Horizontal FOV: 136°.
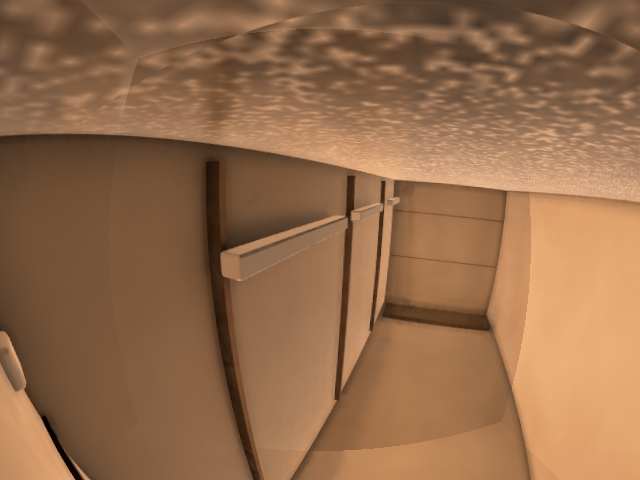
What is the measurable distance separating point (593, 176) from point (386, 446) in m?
0.90

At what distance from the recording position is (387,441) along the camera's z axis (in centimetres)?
70.0

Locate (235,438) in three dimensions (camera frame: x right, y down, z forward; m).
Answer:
(-0.133, 0.313, 0.329)

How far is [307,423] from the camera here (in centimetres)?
63.2

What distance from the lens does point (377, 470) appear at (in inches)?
23.09

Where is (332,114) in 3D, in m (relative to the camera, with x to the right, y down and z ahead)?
(0.007, -0.075, 0.149)

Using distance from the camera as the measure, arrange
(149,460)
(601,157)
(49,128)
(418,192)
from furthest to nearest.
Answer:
(418,192) > (149,460) > (601,157) > (49,128)

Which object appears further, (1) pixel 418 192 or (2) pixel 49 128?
(1) pixel 418 192

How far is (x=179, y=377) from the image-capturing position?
23.6cm

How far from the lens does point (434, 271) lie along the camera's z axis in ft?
5.45

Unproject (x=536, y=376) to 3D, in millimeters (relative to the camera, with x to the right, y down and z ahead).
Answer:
(792, 500, 666)

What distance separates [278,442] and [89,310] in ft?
1.70

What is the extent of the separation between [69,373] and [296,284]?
39.5cm

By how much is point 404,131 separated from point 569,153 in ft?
0.46

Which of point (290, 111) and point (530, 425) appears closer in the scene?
point (290, 111)

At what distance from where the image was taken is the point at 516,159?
0.736ft

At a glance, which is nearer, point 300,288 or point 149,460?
point 149,460

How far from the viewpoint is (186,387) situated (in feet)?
0.80

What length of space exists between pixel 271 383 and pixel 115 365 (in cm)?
31.6

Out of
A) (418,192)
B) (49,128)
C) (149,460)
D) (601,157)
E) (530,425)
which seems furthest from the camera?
(418,192)

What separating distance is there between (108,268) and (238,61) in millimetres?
185

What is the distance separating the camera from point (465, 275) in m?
1.58

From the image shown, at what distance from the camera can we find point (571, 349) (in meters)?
0.50
